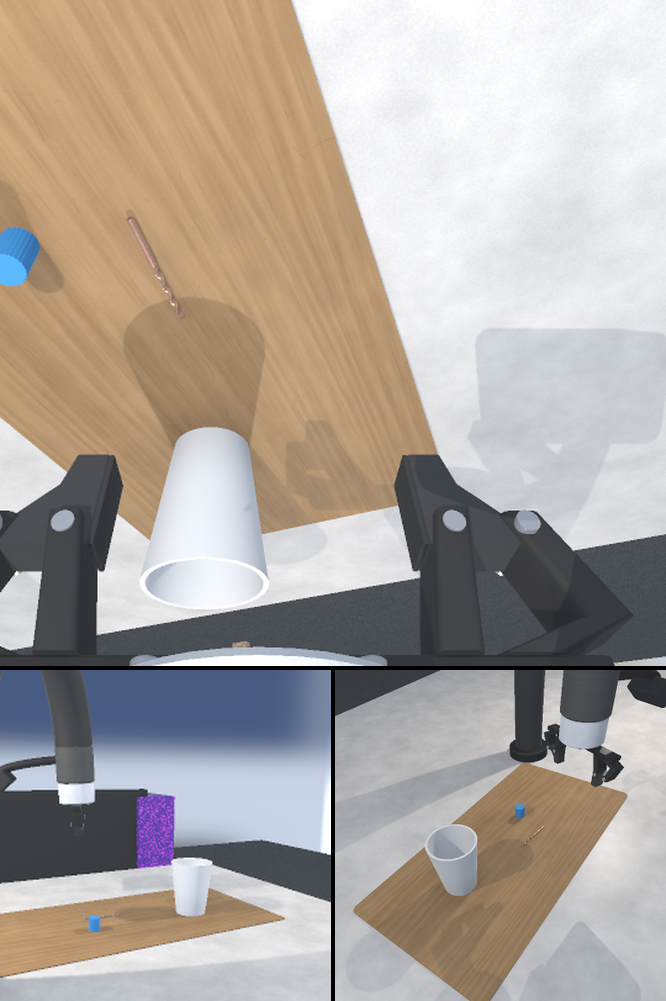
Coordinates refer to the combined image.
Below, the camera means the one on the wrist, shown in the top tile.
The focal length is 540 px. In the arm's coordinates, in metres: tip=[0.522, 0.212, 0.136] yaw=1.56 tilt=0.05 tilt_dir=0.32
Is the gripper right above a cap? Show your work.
Cap: at (12, 256)
Going straight down, the gripper lands at: (253, 190)
Offset right in the image ≈ -0.101 m
Offset up in the image ≈ -0.018 m
Image right, in the arm's axes = (cos(yaw), sin(yaw)) = (cos(1.56), sin(1.56)) = (0.011, 1.000)
Image up, in the arm's axes = (-sin(yaw), cos(yaw)) = (-1.000, 0.011)
Move = offset right × image right + offset up × image up = -0.101 × (0.011, 1.000) + (-0.018) × (-1.000, 0.011) = (0.017, -0.101) m
New position = tip + move = (0.522, 0.212) + (0.017, -0.101) = (0.539, 0.111) m
Distance to move = √(0.017² + (-0.101)²) = 0.102 m
Lined up (within 0.02 m)? 0.102 ≥ 0.02, so no
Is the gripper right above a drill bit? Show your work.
Drill bit: at (152, 262)
Going straight down, the gripper lands at: (253, 190)
Offset right in the image ≈ -0.047 m
Offset up in the image ≈ -0.034 m
Image right, in the arm's axes = (cos(yaw), sin(yaw)) = (cos(1.56), sin(1.56)) = (0.011, 1.000)
Image up, in the arm's axes = (-sin(yaw), cos(yaw)) = (-1.000, 0.011)
Move = offset right × image right + offset up × image up = -0.047 × (0.011, 1.000) + (-0.034) × (-1.000, 0.011) = (0.033, -0.047) m
New position = tip + move = (0.522, 0.212) + (0.033, -0.047) = (0.555, 0.165) m
Distance to move = √(0.033² + (-0.047)²) = 0.057 m
Lined up (within 0.02 m)? 0.057 ≥ 0.02, so no
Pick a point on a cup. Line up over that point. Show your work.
Cup: at (207, 527)
Going straight down, the gripper lands at: (253, 190)
Offset right in the image ≈ -0.025 m
Offset up in the image ≈ -0.156 m
Image right, in the arm's axes = (cos(yaw), sin(yaw)) = (cos(1.56), sin(1.56)) = (0.011, 1.000)
Image up, in the arm's axes = (-sin(yaw), cos(yaw)) = (-1.000, 0.011)
Move = offset right × image right + offset up × image up = -0.025 × (0.011, 1.000) + (-0.156) × (-1.000, 0.011) = (0.156, -0.027) m
New position = tip + move = (0.522, 0.212) + (0.156, -0.027) = (0.678, 0.185) m
Distance to move = √(0.156² + (-0.027)²) = 0.158 m
Lined up before moving (within 0.02 m)? 0.158 ≥ 0.02, so no
